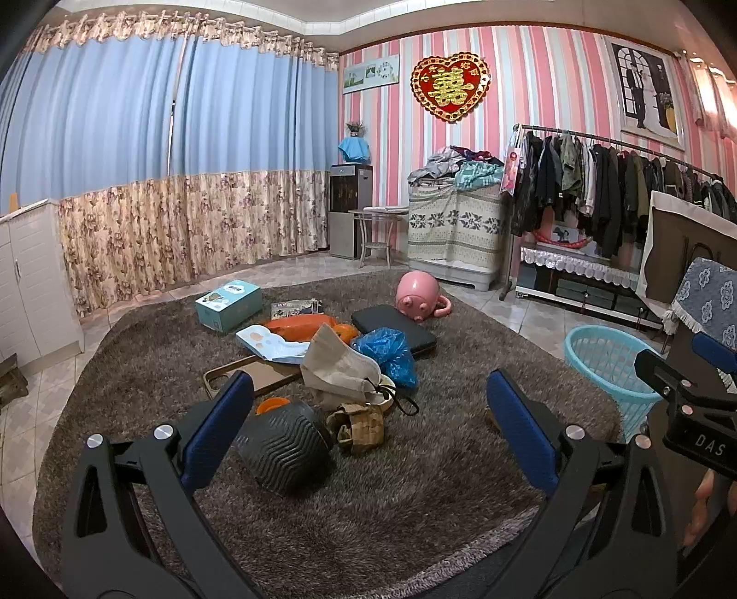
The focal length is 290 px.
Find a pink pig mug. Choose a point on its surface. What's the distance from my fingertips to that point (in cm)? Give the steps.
Where the fingertips would meet: pixel (367, 367), depth ≈ 13.1 cm
Pink pig mug: pixel (417, 295), depth ≈ 48.1 cm
Forward = object depth − fingertip depth = 48.1 − 13.1 = 35.0 cm
Right of the fingertips ≈ 8.4 cm
Down from the fingertips ≈ -3.1 cm
Total distance = √(forward² + right² + down²) = √(35.0² + 8.4² + (-3.1)²) = 36.1 cm
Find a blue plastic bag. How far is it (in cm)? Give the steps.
Position in the image: (387, 350)
Edges: (369, 331), (417, 374)
Span in pixels = √((417 − 369)² + (374 − 331)²) = 64 px
True span ≈ 7.9 cm
Distance from the camera = focal length × true span / span in pixels = 290 × 7.9 / 64 = 35.8 cm
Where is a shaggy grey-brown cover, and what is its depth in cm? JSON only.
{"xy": [415, 498], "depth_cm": 18.4}
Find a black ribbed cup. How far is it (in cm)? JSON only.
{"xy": [286, 445], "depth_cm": 18.9}
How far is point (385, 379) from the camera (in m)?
0.319
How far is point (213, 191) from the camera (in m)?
2.111
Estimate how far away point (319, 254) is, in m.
3.145
